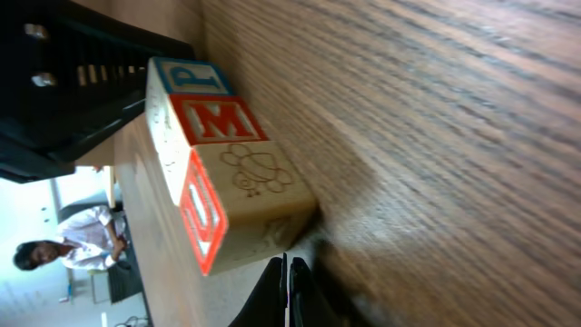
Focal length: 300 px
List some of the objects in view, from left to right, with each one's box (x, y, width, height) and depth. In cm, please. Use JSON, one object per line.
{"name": "black chair", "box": [0, 0, 194, 183], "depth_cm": 12.7}
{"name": "black chair", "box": [57, 187, 86, 117], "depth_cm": 217.4}

